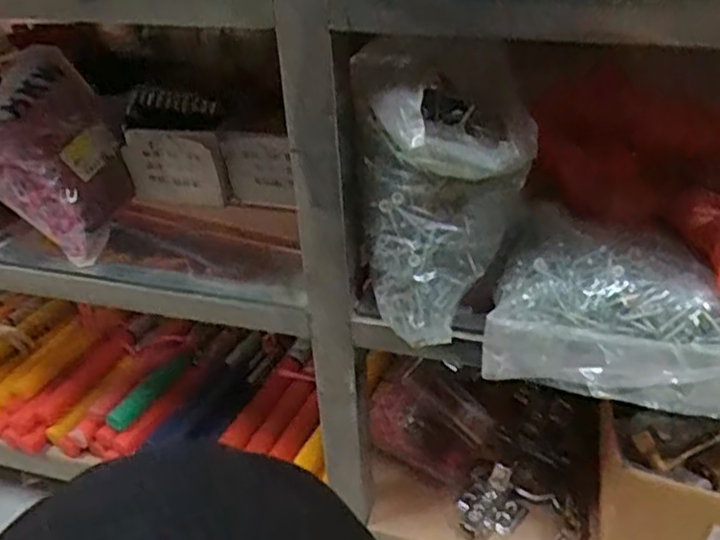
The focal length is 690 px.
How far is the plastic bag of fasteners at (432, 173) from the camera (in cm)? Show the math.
Opposite edges: (425, 36), (448, 343)
Real size ≈ 18.5 cm
Size in the image = √((448 − 425)² + (343 − 36)²) = 308 px
Distance from the camera = focal length × real size / size in the image = 690 × 18.5 / 308 = 41.4 cm
